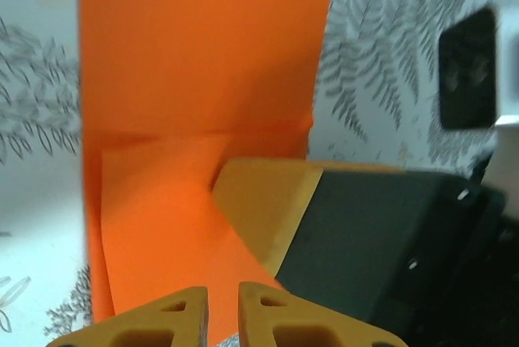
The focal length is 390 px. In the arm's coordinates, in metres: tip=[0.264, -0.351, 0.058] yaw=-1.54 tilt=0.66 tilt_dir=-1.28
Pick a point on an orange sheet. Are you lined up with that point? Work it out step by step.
Orange sheet: pixel (203, 17)
Spot straight below the gripper: (140, 233)
Offset right in the picture ≈ 0.027 m
Offset up in the picture ≈ 0.069 m
Picture right, in the arm's axes = (cos(yaw), sin(yaw)) = (cos(-1.54), sin(-1.54)) = (0.031, -1.000)
Picture up, in the arm's axes = (-sin(yaw), cos(yaw)) = (1.000, 0.031)
Move = offset right * picture right + offset up * picture up = 0.027 * (0.031, -1.000) + 0.069 * (1.000, 0.031) = (0.070, -0.025) m
Target = tip + move = (0.264, -0.351) + (0.070, -0.025) = (0.334, -0.376) m
Distance to move = sqrt(0.070^2 + (-0.025)^2) = 0.074 m
Lined up (within 0.02 m)? 0.074 >= 0.02, so no
